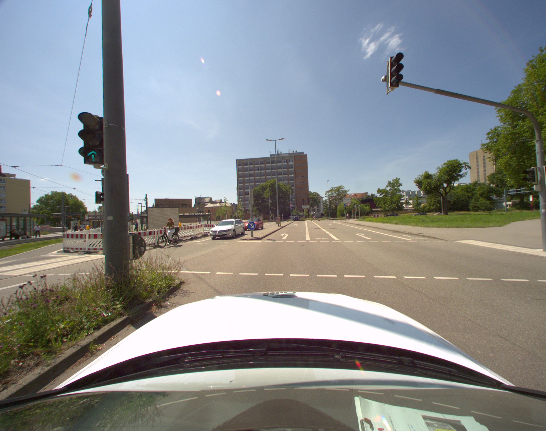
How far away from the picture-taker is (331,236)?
574 inches

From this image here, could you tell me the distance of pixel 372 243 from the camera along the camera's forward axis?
11.0 meters

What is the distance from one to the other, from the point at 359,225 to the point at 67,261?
28366mm

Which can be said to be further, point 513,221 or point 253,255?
point 513,221

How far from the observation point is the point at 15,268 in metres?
7.67

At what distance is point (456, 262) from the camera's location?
20.8ft

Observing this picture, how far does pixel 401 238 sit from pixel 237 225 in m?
11.8

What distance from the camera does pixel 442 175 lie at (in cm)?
3924

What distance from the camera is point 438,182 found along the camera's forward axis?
136 ft

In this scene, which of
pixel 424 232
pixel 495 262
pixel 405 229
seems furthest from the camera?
pixel 405 229

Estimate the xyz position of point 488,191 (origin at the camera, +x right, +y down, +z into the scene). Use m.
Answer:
(81.25, -8.54, 78.45)

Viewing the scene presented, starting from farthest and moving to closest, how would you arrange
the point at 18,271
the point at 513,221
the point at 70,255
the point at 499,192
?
the point at 499,192 > the point at 513,221 > the point at 70,255 > the point at 18,271

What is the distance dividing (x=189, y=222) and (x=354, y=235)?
41.8m

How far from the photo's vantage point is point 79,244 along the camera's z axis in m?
12.7

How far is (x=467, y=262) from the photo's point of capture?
6.28 m

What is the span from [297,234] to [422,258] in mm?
10191

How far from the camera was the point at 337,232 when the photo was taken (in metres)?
18.6

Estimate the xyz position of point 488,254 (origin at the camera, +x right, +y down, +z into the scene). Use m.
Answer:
(7.80, 1.46, 7.51)

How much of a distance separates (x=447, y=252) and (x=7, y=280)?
15.0m

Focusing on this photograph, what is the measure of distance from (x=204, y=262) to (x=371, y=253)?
6.38 meters

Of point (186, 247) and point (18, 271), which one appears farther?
point (186, 247)

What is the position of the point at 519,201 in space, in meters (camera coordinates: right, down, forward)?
(86.55, -4.52, 72.82)
